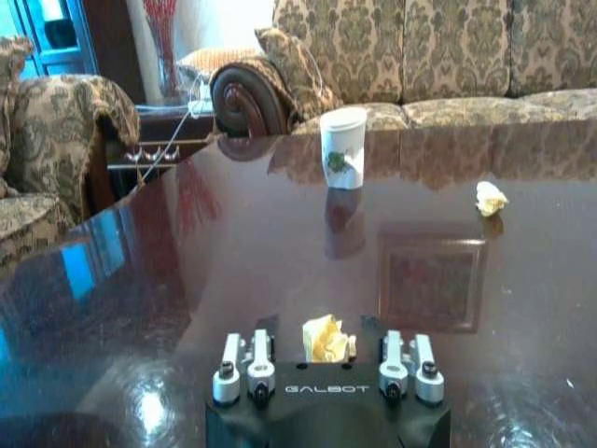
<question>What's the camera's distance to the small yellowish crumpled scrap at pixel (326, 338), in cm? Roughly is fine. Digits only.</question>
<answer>20</answer>
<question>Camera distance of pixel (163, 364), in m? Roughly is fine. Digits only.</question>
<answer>0.21</answer>
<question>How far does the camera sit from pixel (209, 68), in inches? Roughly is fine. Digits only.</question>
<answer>61</answer>
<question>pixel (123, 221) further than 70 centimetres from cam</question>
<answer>no</answer>
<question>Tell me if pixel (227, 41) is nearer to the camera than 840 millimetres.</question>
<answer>no</answer>
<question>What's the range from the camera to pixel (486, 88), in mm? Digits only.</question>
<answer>1518</answer>
